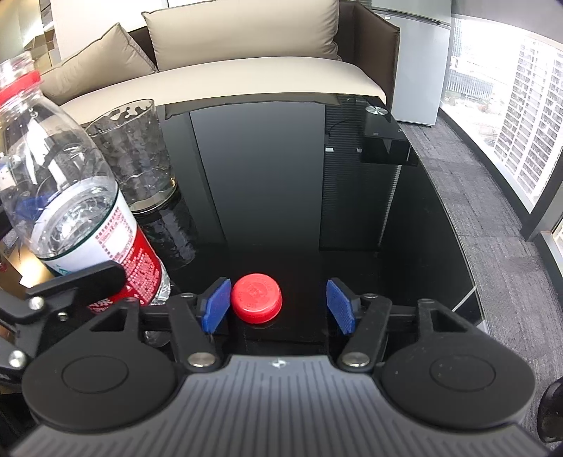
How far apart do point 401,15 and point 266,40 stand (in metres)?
0.754

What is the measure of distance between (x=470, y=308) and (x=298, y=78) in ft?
2.531

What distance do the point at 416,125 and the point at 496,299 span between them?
1.160 m

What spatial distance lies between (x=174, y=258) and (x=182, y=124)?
12.28 inches

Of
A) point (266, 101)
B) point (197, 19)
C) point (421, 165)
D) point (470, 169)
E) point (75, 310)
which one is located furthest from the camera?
point (470, 169)

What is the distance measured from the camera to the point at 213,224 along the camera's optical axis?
236 mm

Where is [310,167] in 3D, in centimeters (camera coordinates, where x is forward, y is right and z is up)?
(29.2, 3.7, 6.2)

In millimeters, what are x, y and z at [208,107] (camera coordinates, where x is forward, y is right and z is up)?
(484, -142, 236)

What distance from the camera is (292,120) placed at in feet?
1.282

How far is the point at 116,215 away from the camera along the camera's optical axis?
0.363ft

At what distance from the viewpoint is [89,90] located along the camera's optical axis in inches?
42.62

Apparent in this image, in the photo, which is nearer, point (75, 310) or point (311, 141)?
point (75, 310)

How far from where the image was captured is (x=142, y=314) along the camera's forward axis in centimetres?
7.6

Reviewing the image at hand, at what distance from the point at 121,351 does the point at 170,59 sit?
1.431 meters

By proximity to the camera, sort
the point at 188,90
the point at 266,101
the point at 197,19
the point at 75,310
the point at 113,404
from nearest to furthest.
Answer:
the point at 113,404 < the point at 75,310 < the point at 266,101 < the point at 188,90 < the point at 197,19

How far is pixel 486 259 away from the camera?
0.669 metres

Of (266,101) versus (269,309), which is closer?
(269,309)

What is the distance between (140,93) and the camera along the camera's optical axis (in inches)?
30.74

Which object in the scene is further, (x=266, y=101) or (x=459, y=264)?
(x=266, y=101)

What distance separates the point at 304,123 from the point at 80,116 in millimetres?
949

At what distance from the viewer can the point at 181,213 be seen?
0.818ft

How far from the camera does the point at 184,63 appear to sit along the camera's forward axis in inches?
42.49

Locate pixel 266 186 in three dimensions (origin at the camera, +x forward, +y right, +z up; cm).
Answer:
(27.1, -1.2, 3.7)
